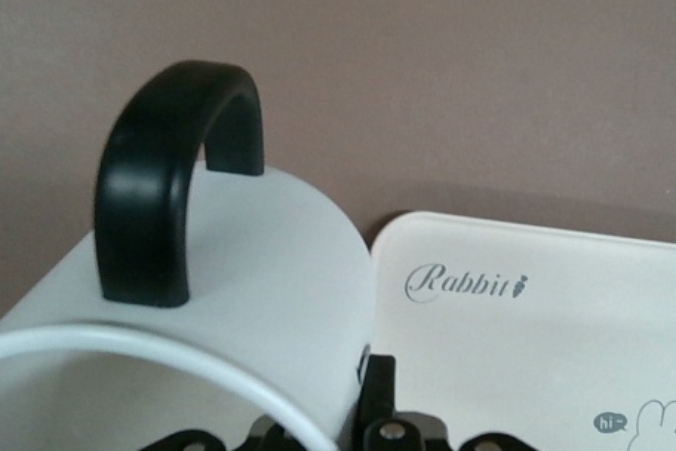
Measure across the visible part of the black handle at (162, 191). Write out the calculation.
Actual span: about 5.4 cm
Edges: (102, 295), (236, 67)
Span in the image = sqrt((236 - 102)^2 + (295 - 67)^2) = 264 px
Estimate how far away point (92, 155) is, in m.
0.342
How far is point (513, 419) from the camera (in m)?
0.409
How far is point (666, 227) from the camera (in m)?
0.428
